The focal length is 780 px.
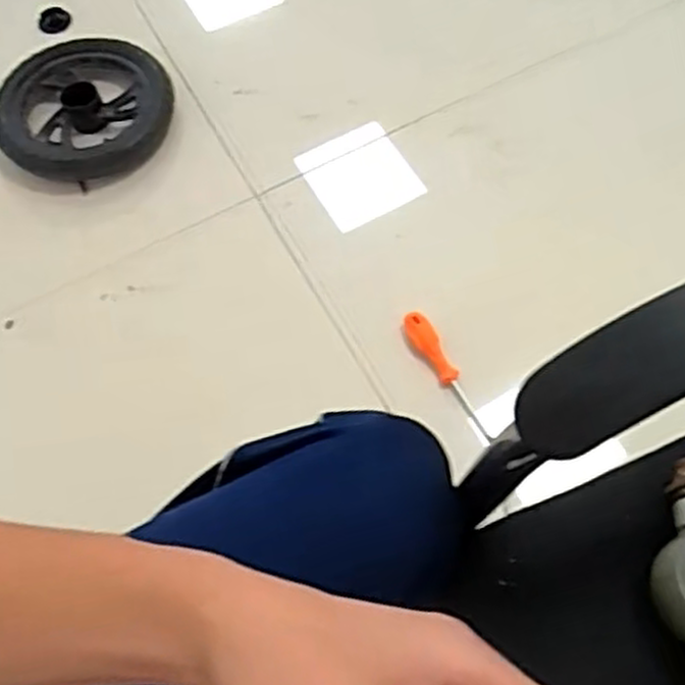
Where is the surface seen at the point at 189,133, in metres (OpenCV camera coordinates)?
(-0.235, -0.329, 1.202)

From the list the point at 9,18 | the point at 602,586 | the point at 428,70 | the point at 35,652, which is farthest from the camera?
the point at 428,70

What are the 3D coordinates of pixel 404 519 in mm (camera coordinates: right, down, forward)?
(38, 101, 474)

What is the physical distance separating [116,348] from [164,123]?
1.170 ft

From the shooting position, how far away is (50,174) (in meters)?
1.167

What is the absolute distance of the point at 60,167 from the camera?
1.155 meters

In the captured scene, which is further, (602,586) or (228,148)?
(228,148)

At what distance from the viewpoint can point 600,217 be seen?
44.87 inches

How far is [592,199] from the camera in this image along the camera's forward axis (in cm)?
114.4

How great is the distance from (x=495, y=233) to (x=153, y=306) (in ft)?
1.681

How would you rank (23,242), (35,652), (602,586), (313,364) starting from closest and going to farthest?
(35,652) → (602,586) → (313,364) → (23,242)

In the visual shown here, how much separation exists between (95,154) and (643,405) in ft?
3.274

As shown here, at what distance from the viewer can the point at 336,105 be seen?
4.457 feet

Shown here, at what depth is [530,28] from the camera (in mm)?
1920

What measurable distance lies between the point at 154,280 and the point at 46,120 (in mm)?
347

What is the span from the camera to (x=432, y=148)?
121.2 centimetres

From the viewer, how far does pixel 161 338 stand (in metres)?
1.106

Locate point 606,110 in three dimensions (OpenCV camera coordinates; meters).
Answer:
(0.415, -0.366, 1.168)

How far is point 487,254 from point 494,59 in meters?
0.999

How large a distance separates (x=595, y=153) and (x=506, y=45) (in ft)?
3.054

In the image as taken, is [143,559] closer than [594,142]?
Yes

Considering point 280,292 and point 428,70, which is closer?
point 280,292

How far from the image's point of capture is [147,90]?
122.2 cm
